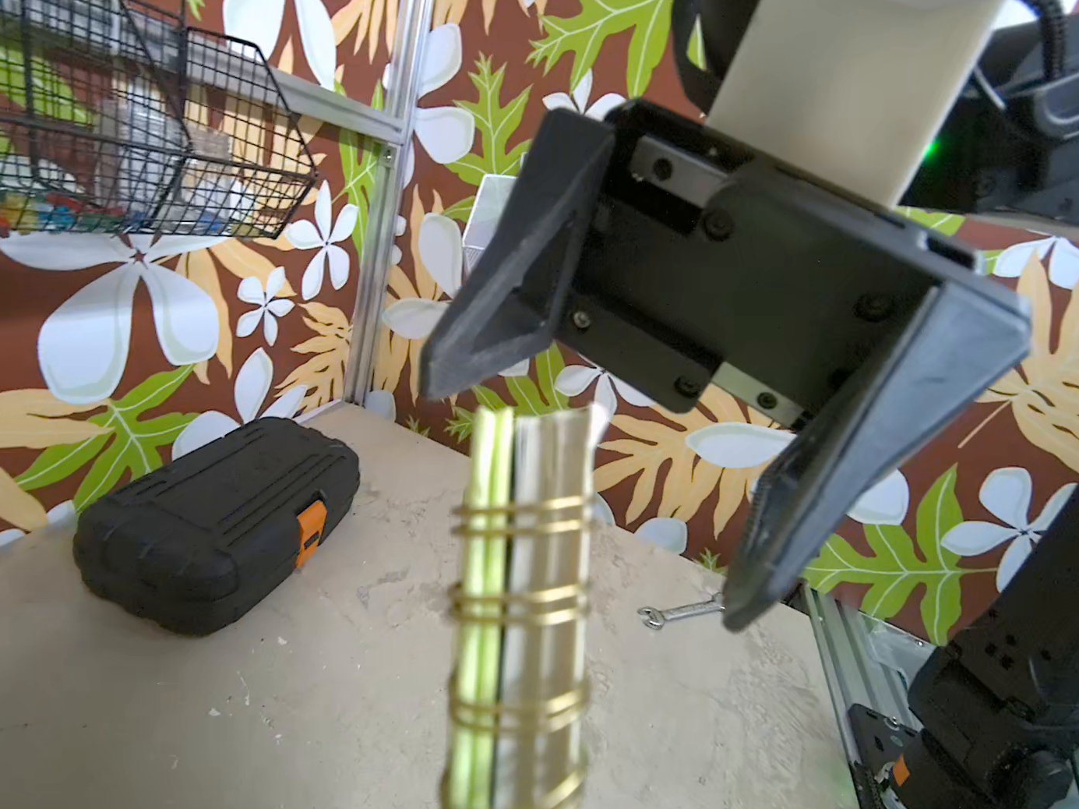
**Locate the black ribbed case and estimate the distance from the camera (mm).**
(213,527), 404 millimeters

